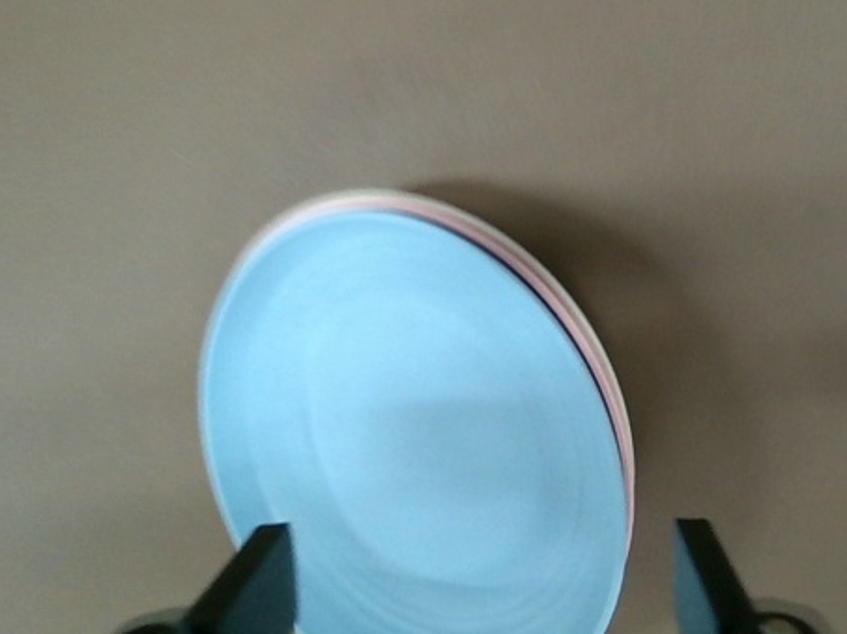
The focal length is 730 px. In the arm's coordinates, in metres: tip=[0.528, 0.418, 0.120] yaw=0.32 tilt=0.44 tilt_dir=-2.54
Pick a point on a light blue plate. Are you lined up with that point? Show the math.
Light blue plate: pixel (401, 406)
Where the gripper would land: (603, 400)
Offset right in the image: about -0.085 m
Offset up in the image: about -0.017 m
Image right, in the arm's axes = (cos(yaw), sin(yaw)) = (cos(0.32), sin(0.32)) = (0.949, 0.315)
Image up, in the arm's axes = (-sin(yaw), cos(yaw)) = (-0.315, 0.949)
Move = offset right * image right + offset up * image up = -0.085 * (0.949, 0.315) + (-0.017) * (-0.315, 0.949) = (-0.075, -0.043) m
Goal = tip + move = (0.528, 0.418) + (-0.075, -0.043) = (0.453, 0.375) m
Distance to move = sqrt((-0.075)^2 + (-0.043)^2) = 0.086 m
Lined up (within 0.02 m)? 0.086 >= 0.02, so no
